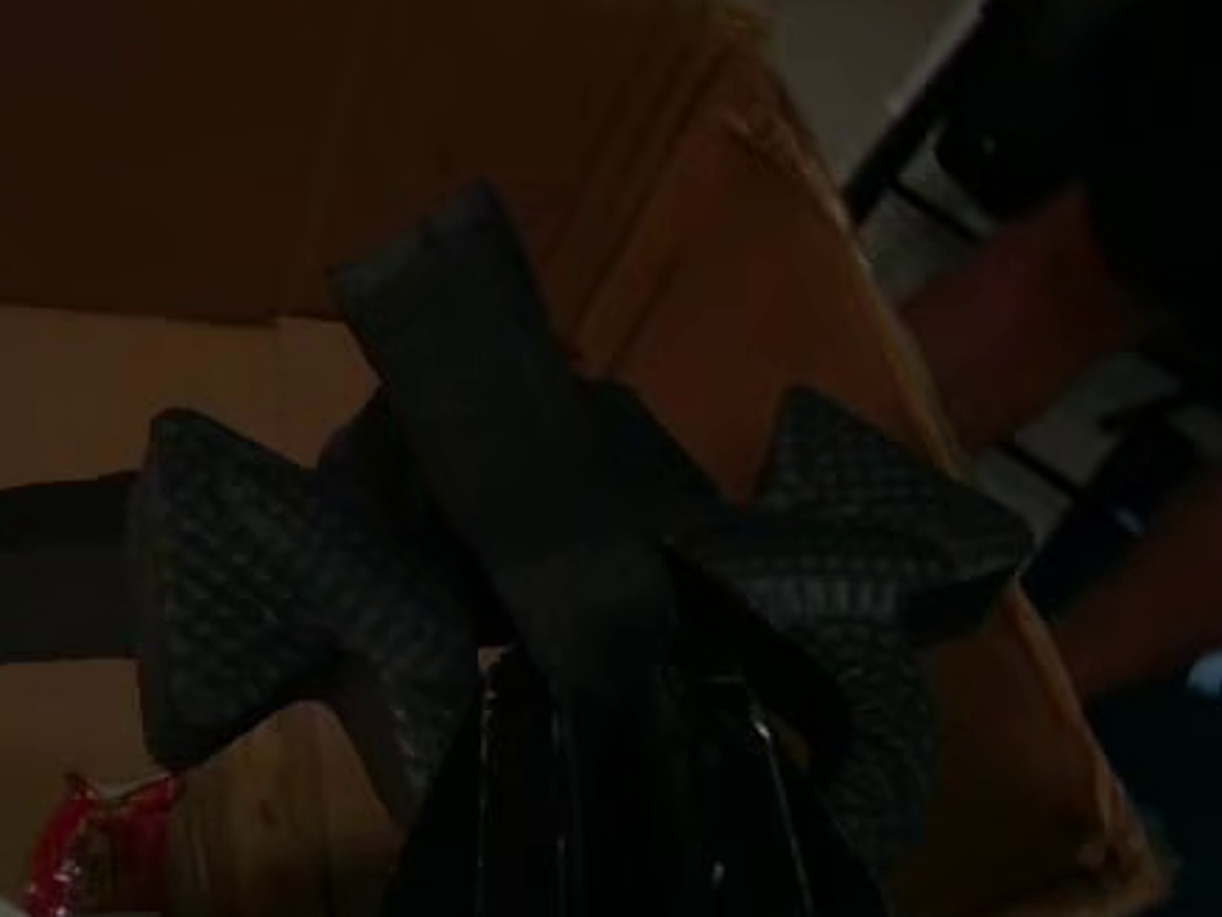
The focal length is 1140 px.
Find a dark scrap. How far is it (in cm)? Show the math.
Position in the image: (6, 577)
Edge pixels: (19, 487), (33, 660)
Size in pixels = sqrt((33 - 19)**2 + (660 - 487)**2) = 174 px
Physical size ~ 2.3 cm
Distance from the camera = focal length * physical size / size in pixels = 1140 * 2.3 / 174 = 15.1 cm
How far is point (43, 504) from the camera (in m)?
0.146
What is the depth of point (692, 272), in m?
0.387
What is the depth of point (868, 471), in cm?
13.5
